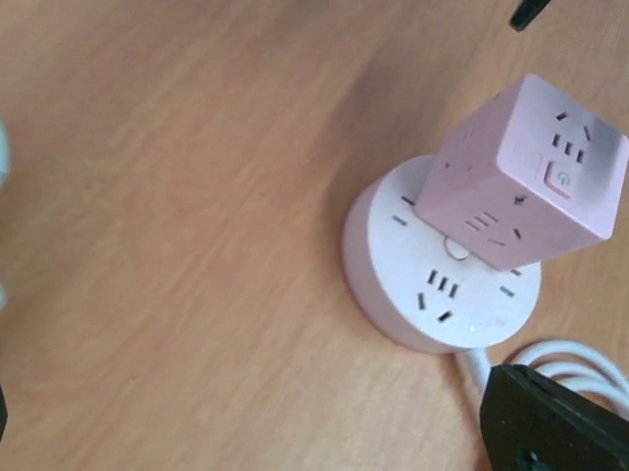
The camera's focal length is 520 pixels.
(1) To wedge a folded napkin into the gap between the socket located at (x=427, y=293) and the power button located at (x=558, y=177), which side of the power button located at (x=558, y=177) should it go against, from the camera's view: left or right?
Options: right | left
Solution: left
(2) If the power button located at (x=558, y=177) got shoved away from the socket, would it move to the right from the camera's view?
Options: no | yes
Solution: yes
